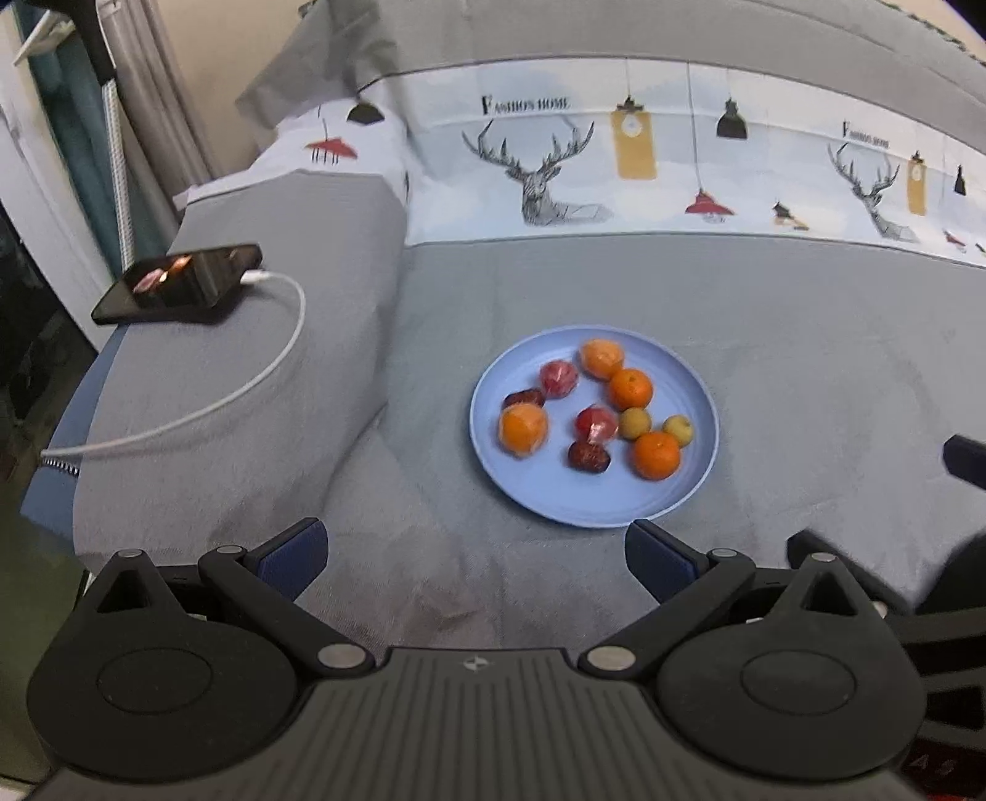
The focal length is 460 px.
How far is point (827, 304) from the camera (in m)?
0.419
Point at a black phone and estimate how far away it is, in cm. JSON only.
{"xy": [190, 288], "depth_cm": 26.9}
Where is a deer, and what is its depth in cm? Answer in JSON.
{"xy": [539, 209], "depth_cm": 57.9}
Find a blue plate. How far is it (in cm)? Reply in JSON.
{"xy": [542, 482], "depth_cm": 33.2}
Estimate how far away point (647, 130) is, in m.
0.541
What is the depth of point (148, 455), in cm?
20.3
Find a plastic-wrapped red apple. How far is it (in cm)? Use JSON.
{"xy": [559, 376], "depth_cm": 36.7}
